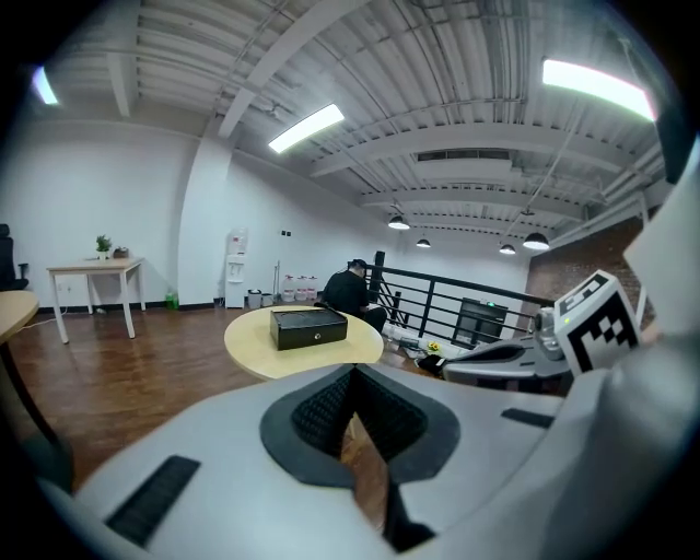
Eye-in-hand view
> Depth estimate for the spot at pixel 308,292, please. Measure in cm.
about 353.8 centimeters
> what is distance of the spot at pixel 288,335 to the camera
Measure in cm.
about 45.2 centimeters
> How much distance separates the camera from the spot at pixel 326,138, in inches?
about 85.6 inches
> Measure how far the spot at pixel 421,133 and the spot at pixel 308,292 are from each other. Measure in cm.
about 345.0 centimeters
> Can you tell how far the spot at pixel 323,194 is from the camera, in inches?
about 138.0 inches
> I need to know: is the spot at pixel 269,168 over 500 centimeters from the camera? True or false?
false
